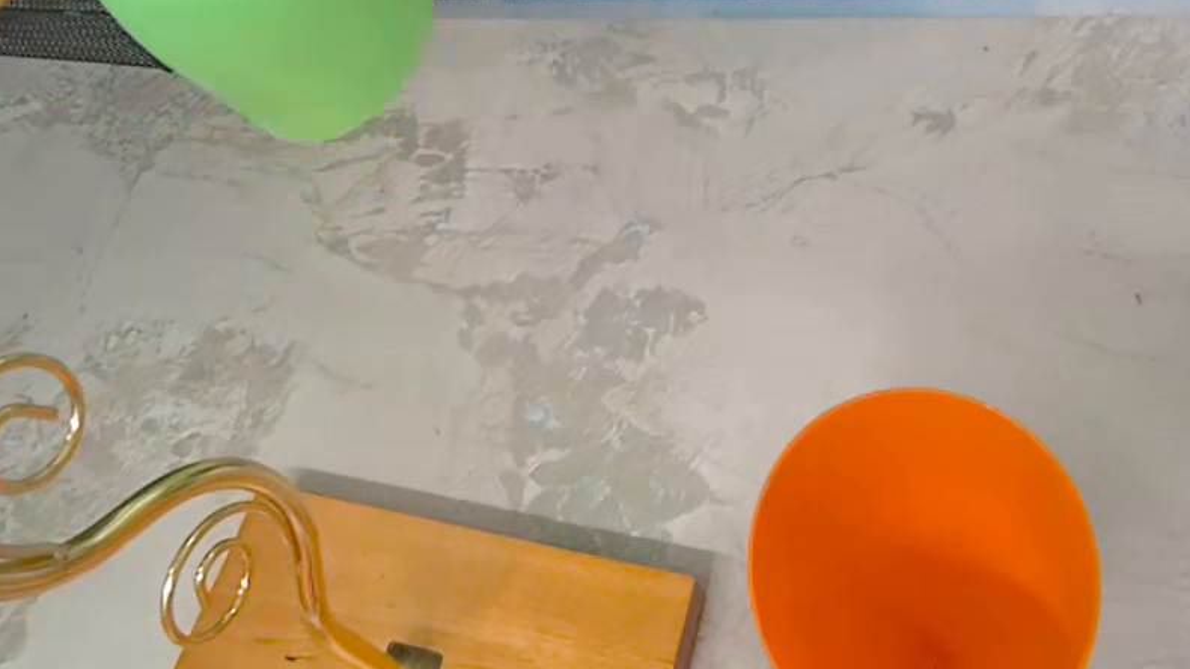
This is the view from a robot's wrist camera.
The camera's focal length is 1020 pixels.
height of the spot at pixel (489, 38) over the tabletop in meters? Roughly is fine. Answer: 0.00 m
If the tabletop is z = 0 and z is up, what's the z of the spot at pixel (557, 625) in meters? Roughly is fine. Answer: 0.02 m
